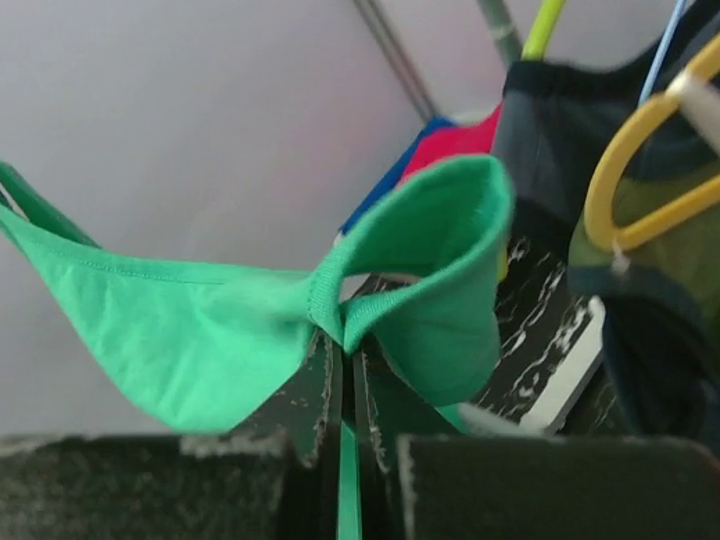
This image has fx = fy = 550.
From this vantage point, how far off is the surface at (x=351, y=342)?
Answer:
121 mm
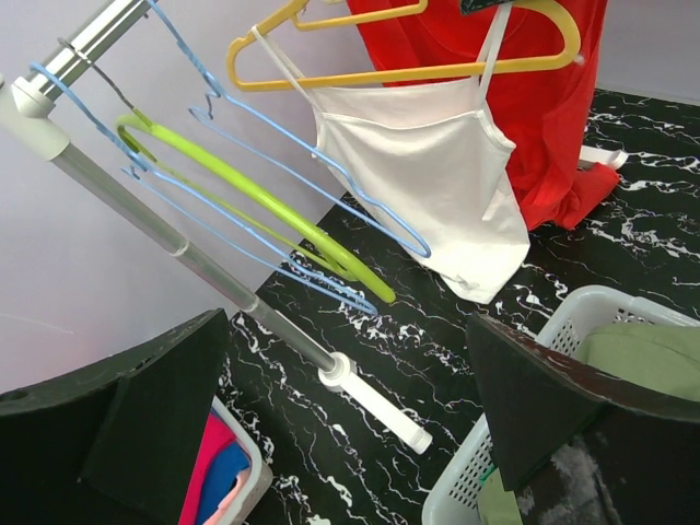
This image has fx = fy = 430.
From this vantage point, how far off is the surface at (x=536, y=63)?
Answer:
384 mm
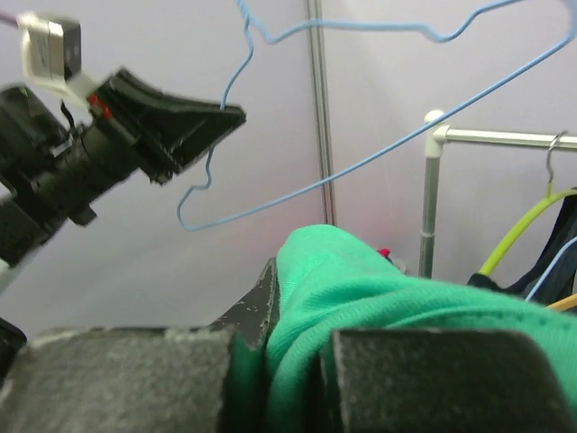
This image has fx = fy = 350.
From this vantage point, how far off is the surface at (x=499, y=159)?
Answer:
689 mm
